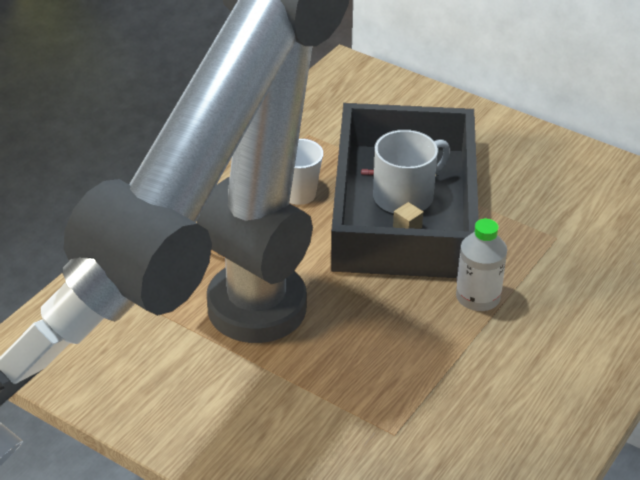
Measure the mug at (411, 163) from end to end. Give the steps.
Actual size ≈ 10.9 cm
Endpoints: (409, 202), (413, 131)
Size in the image = √((413 − 409)² + (202 − 131)²) = 71 px
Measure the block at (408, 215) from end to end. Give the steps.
Actual size ≈ 4.0 cm
Endpoints: (394, 214), (422, 216)
Size in the image = √((422 − 394)² + (216 − 214)²) = 28 px
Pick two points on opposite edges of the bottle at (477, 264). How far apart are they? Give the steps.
Actual size ≈ 6.0 cm
Endpoints: (459, 262), (504, 267)
Size in the image = √((504 − 459)² + (267 − 262)²) = 45 px
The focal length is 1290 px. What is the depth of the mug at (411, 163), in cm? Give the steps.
Distance from the camera = focal length × actual size ÷ size in the image = 1290 × 10.9 ÷ 71 = 198.0 cm
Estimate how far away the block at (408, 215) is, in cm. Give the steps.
Distance from the camera = focal length × actual size ÷ size in the image = 1290 × 4.0 ÷ 28 = 184.3 cm
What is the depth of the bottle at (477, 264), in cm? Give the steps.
Distance from the camera = focal length × actual size ÷ size in the image = 1290 × 6.0 ÷ 45 = 172.0 cm
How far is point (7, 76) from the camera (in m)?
3.377
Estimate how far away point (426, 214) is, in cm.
188.2
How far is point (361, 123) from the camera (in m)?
1.975
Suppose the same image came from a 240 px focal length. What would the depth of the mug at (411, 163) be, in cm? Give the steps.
Distance from the camera = focal length × actual size ÷ size in the image = 240 × 10.9 ÷ 71 = 36.8 cm
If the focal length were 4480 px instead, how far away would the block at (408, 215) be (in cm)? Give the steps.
Distance from the camera = focal length × actual size ÷ size in the image = 4480 × 4.0 ÷ 28 = 640.0 cm
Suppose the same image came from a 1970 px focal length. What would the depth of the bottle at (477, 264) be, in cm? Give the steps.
Distance from the camera = focal length × actual size ÷ size in the image = 1970 × 6.0 ÷ 45 = 262.7 cm
